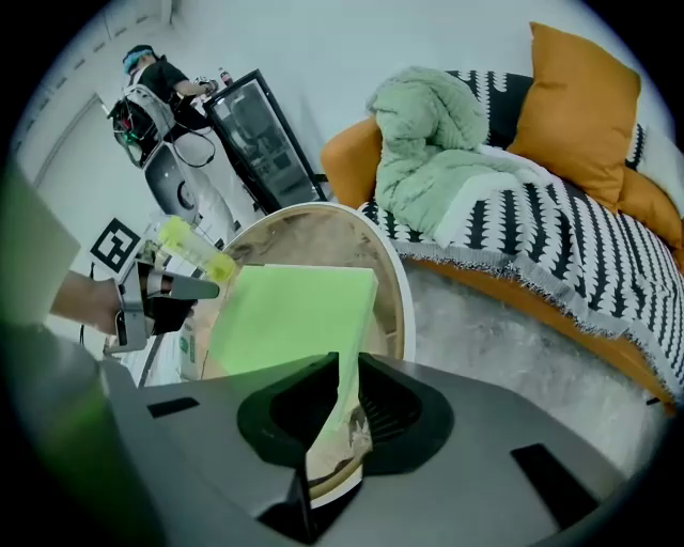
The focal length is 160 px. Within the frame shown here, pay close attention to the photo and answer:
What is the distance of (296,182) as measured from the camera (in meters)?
1.06

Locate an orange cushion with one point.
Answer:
(581, 102)

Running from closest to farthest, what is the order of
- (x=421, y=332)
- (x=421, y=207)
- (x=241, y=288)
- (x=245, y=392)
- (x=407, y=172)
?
(x=245, y=392)
(x=241, y=288)
(x=421, y=207)
(x=407, y=172)
(x=421, y=332)

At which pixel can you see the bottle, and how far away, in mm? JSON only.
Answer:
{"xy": [198, 250], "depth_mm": 257}

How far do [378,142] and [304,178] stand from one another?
0.90 metres

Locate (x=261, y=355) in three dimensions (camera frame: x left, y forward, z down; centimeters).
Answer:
(9.5, 16.1, 9.0)

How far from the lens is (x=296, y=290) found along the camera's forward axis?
190mm

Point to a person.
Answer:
[150, 86]

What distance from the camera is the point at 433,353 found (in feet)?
1.56

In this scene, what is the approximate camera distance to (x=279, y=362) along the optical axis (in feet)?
0.49

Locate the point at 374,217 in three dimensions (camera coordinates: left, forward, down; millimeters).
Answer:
(-77, 399, -153)

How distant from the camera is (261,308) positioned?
0.647ft

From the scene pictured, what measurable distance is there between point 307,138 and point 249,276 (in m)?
1.45

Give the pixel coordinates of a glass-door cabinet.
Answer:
(262, 138)

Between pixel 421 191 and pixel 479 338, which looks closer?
pixel 421 191

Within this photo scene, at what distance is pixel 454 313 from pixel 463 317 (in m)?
0.03

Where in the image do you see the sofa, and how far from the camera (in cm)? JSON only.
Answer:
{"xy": [353, 161], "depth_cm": 33.7}

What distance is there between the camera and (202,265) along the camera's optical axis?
0.28 m

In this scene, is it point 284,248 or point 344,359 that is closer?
point 344,359

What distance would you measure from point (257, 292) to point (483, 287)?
0.50 metres

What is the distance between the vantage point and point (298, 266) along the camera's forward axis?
8.28 inches

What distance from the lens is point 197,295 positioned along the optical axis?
0.18 meters
